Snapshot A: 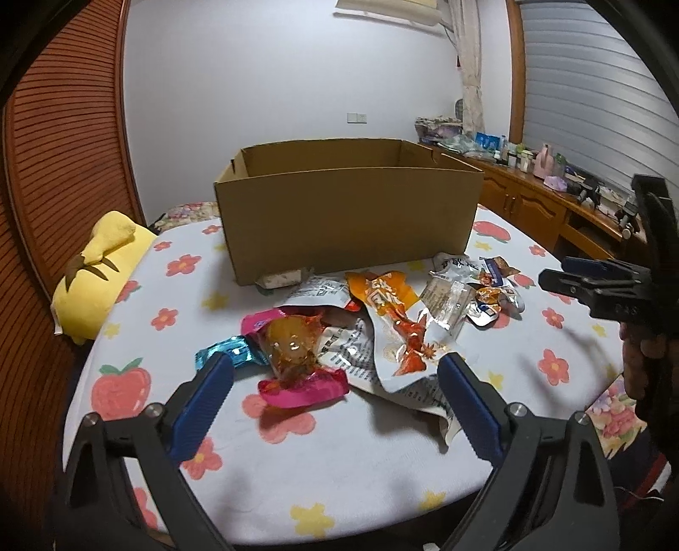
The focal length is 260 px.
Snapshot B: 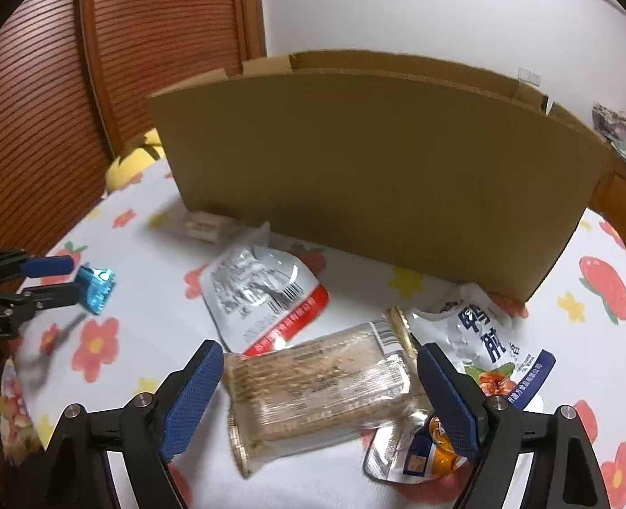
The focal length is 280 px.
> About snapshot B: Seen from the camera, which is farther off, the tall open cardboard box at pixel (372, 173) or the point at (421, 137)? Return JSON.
{"value": "tall open cardboard box at pixel (372, 173)"}
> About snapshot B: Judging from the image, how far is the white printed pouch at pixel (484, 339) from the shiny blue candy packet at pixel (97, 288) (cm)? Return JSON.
{"value_cm": 27.3}
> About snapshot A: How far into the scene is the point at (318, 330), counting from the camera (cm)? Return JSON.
{"value_cm": 21.4}
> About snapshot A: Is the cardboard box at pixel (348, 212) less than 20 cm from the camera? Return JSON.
{"value": false}
